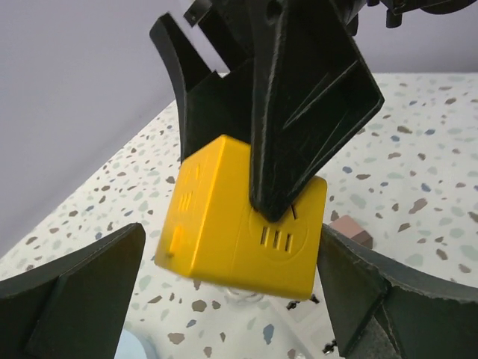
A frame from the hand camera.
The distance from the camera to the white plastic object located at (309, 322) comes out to 270 millimeters.
